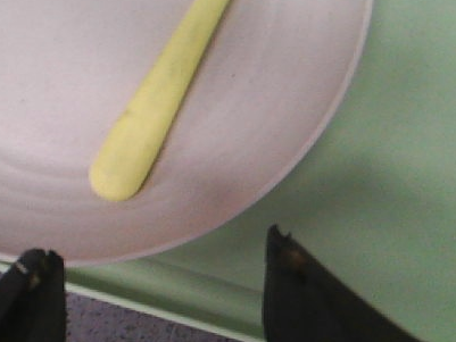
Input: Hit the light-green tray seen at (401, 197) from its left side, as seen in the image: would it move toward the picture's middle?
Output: no
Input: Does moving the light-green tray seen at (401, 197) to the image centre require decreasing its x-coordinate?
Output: yes
